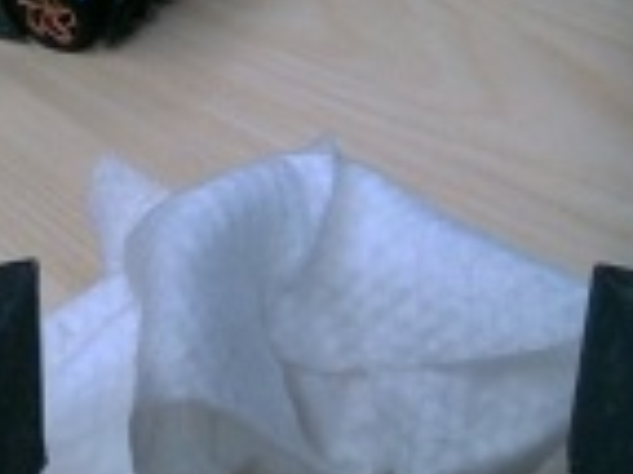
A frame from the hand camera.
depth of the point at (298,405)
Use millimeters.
Somewhere near 122 millimeters.
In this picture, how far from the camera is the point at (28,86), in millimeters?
The depth is 228 millimeters.
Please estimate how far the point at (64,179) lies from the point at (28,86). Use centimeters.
Just about 3.6 centimeters.
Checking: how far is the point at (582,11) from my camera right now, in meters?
Depth: 0.224 meters.
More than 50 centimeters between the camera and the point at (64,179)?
no
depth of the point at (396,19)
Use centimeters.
Its depth is about 22.9 centimeters.
